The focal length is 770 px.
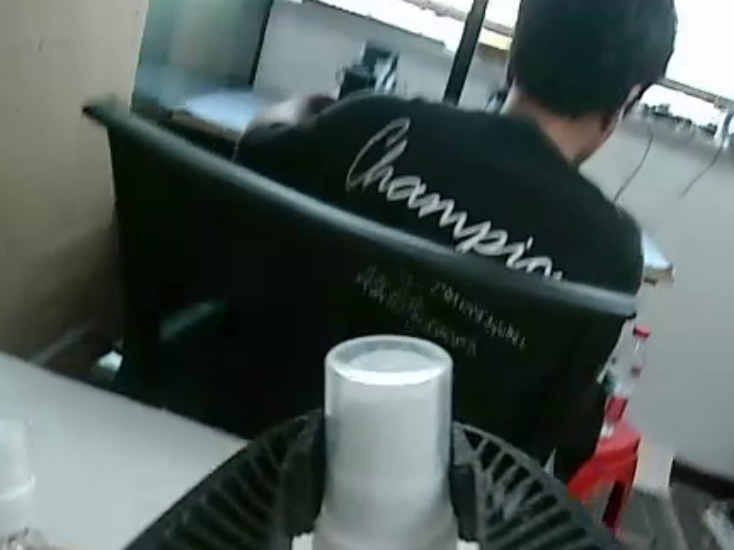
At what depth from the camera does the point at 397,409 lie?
12.0cm

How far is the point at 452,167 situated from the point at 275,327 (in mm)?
217

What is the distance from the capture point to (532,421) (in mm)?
665

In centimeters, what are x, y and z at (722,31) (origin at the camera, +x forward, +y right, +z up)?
(194.4, 90.9, 62.2)

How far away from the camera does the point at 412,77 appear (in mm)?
2099

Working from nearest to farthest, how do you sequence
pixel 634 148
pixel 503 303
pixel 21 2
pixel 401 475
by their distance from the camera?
pixel 401 475
pixel 503 303
pixel 21 2
pixel 634 148

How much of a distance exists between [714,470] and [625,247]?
1801 millimetres

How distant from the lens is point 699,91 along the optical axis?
78.19 inches

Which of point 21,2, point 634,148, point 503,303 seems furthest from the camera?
point 634,148

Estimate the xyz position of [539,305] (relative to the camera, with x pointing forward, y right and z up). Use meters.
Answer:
(0.609, 0.138, -0.025)

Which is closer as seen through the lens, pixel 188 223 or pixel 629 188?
pixel 188 223

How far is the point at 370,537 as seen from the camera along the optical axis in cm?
12.5

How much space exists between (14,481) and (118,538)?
6.49 inches

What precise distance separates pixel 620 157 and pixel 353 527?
209.5 centimetres

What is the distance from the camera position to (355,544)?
126 millimetres

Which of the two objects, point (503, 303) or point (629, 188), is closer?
point (503, 303)

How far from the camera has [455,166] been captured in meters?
0.709

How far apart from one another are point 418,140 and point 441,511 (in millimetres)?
615

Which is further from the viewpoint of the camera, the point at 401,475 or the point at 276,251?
the point at 276,251

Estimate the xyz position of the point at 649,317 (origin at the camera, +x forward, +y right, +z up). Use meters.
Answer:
(2.152, 0.810, -0.121)

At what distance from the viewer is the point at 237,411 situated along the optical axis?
0.717 metres

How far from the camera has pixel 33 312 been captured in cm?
137.0

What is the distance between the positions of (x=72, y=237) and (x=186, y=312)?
29.94 inches
